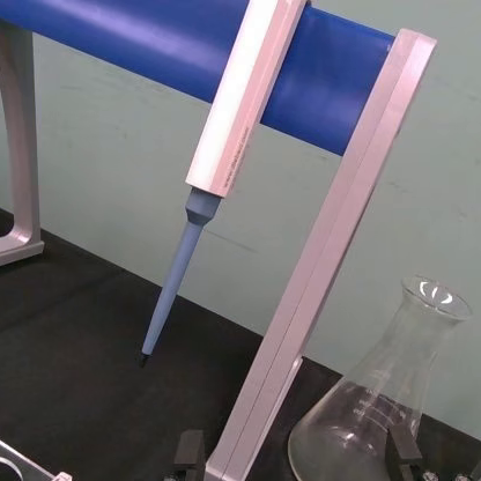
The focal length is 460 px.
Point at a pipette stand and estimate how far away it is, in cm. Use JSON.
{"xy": [278, 361], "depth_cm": 25.7}
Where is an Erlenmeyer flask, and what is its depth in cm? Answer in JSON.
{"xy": [337, 444], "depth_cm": 27.5}
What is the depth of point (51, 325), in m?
0.36
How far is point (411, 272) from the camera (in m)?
0.63
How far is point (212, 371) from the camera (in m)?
0.37
